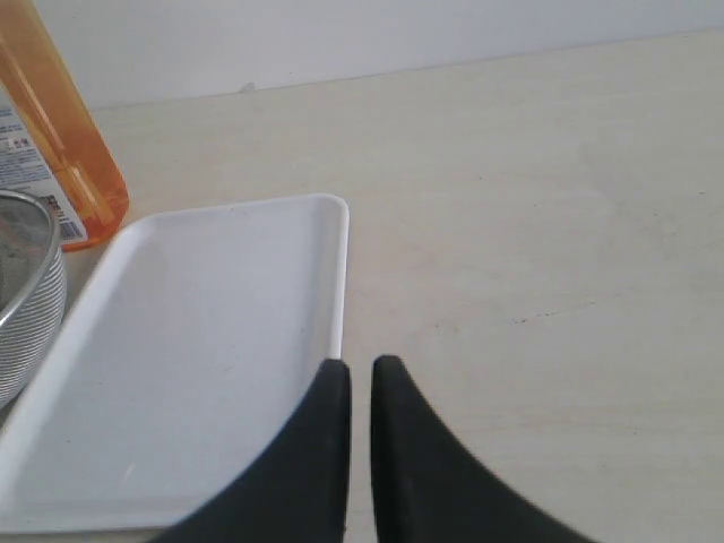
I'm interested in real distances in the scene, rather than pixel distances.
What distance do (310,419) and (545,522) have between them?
0.04 m

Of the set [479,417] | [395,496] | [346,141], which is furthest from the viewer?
[346,141]

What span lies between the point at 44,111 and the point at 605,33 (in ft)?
1.83

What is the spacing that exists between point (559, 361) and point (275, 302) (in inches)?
7.42

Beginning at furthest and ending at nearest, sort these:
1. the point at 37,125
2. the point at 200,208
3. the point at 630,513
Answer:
the point at 200,208
the point at 37,125
the point at 630,513

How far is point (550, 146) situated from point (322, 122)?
24.1cm

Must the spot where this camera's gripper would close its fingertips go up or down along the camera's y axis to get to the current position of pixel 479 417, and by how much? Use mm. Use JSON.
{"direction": "down", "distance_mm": 57}

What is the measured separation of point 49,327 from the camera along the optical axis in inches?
13.73

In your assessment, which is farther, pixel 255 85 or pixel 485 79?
pixel 255 85

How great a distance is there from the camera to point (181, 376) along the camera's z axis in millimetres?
352

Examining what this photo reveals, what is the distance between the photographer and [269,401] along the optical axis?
324mm

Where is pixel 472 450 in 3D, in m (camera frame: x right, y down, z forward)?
(0.056, 0.101, 0.280)

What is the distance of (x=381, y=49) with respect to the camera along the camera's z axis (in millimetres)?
650

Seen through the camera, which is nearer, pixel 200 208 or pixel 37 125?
pixel 37 125

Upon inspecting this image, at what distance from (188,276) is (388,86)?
0.34 metres

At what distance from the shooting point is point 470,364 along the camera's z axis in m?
0.32

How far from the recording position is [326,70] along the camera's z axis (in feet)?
2.21

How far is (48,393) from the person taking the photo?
354 mm

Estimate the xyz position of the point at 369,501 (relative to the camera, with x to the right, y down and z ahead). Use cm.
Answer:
(0.4, 12.2, 27.0)

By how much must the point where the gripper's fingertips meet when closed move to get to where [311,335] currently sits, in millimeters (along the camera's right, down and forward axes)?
(-31, 24, 238)

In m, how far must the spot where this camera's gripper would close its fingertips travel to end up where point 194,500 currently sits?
0.21

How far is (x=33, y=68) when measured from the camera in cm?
39.3

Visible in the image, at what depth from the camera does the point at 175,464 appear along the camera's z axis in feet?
0.99

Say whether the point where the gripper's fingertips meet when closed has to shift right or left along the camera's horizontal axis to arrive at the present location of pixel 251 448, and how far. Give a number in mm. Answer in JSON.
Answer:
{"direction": "left", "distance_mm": 58}

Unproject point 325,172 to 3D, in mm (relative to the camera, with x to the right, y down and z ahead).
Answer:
(-33, -71, 518)

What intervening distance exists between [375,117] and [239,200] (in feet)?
0.58
